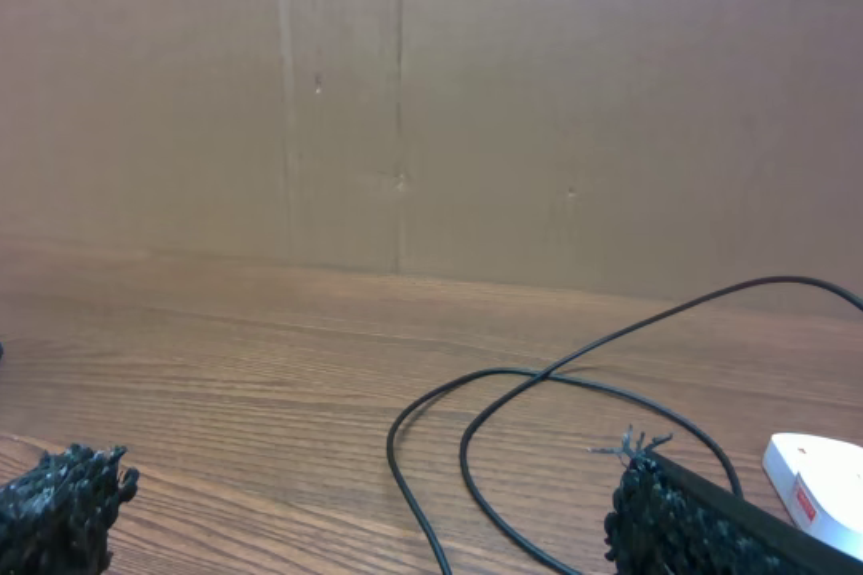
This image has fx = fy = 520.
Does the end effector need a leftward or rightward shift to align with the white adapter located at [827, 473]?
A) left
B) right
B
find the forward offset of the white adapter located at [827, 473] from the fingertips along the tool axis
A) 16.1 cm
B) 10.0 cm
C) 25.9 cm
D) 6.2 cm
A
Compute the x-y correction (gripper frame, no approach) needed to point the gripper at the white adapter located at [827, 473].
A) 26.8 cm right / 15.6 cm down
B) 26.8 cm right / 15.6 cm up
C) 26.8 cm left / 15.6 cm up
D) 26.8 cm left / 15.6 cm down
A
